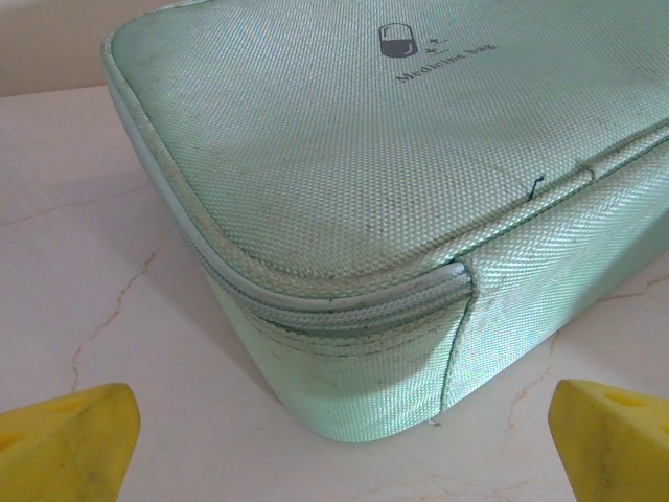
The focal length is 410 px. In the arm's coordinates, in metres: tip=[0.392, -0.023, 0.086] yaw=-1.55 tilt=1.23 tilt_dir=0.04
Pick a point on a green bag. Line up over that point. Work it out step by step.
Green bag: at (366, 208)
Where the gripper would land: (354, 486)
Error right in the image ≈ 0.008 m
Error up in the image ≈ 0.043 m
Image right, in the arm's axes = (cos(yaw), sin(yaw)) = (cos(-1.55), sin(-1.55)) = (0.021, -1.000)
Image up, in the arm's axes = (-sin(yaw), cos(yaw)) = (1.000, 0.021)
Move = error right × image right + error up × image up = 0.008 × (0.021, -1.000) + 0.043 × (1.000, 0.021) = (0.043, -0.007) m
Target = tip + move = (0.392, -0.023) + (0.043, -0.007) = (0.435, -0.030) m
Length of the move = √(0.043² + (-0.007)²) = 0.044 m
Lined up before moving (within 0.02 m)? 0.044 ≥ 0.02, so no
